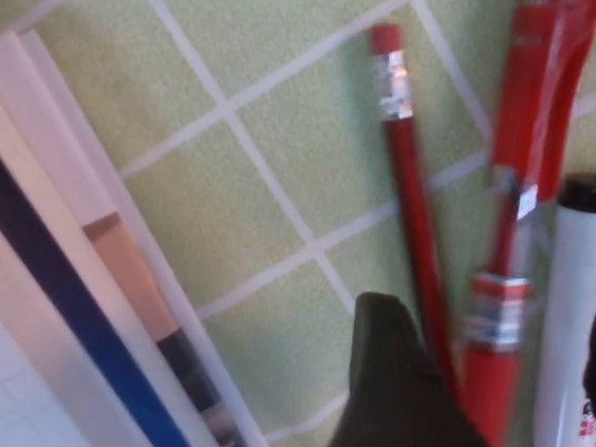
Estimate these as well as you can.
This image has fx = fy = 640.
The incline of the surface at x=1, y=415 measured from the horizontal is 1°.
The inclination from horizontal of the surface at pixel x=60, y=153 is 31°.
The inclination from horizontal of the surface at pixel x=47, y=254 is 22°.
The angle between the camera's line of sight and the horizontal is 72°.
